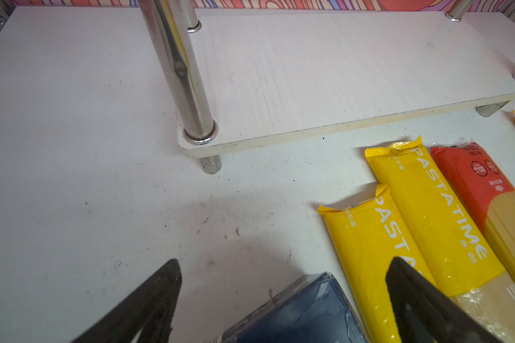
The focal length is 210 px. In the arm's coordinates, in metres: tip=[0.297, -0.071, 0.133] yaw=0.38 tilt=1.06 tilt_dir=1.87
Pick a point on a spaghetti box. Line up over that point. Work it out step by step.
Spaghetti box: pixel (308, 315)
Spot straight below the gripper: (263, 288)
Gap right in the picture ≈ 0.023 m
Gap up in the picture ≈ -0.017 m
Picture right, in the arm's axes = (cos(yaw), sin(yaw)) = (cos(0.38), sin(0.38)) = (0.929, 0.371)
Picture up, in the arm's axes = (-sin(yaw), cos(yaw)) = (-0.371, 0.929)
Move = gap right · picture right + gap up · picture up = 0.023 · (0.929, 0.371) + (-0.017) · (-0.371, 0.929) = (0.028, -0.007) m
New position = tip + move = (0.297, -0.071) + (0.028, -0.007) = (0.325, -0.078) m
Distance to move = √(0.028² + (-0.007)²) = 0.029 m
Lined up before moving (within 0.02 m)? 0.029 ≥ 0.02, so no
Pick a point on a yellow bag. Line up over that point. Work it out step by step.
Yellow bag: pixel (370, 236)
Spot straight below the gripper: (263, 288)
Gap right in the picture ≈ 0.103 m
Gap up in the picture ≈ 0.040 m
Picture right, in the arm's axes = (cos(yaw), sin(yaw)) = (cos(0.38), sin(0.38)) = (0.929, 0.371)
Picture up, in the arm's axes = (-sin(yaw), cos(yaw)) = (-0.371, 0.929)
Move = gap right · picture right + gap up · picture up = 0.103 · (0.929, 0.371) + 0.040 · (-0.371, 0.929) = (0.081, 0.075) m
New position = tip + move = (0.297, -0.071) + (0.081, 0.075) = (0.378, 0.004) m
Distance to move = √(0.081² + 0.075²) = 0.110 m
Lined up before moving (within 0.02 m)? 0.110 ≥ 0.02, so no
